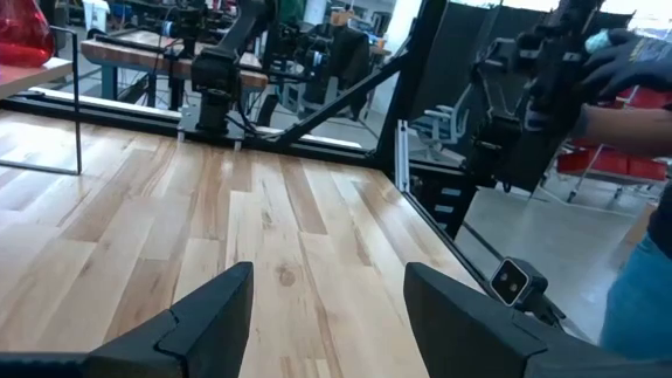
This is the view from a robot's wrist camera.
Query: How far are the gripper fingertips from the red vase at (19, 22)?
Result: About 0.44 m from the red vase at (19, 22).
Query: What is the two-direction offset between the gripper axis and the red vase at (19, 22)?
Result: It's 0.29 m left and 0.11 m up.
